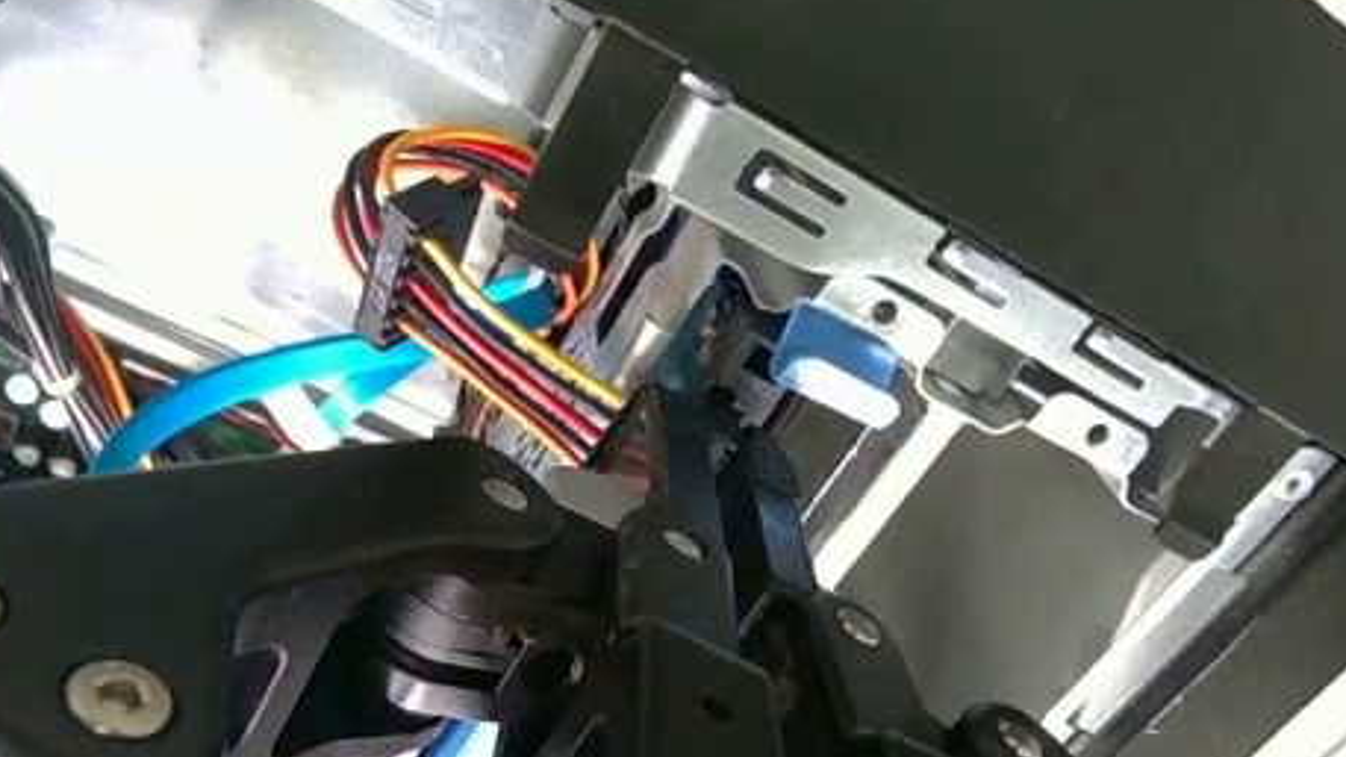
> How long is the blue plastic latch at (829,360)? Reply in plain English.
Looks like 1.5 centimetres.
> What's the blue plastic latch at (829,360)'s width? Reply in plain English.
1.0 centimetres wide.
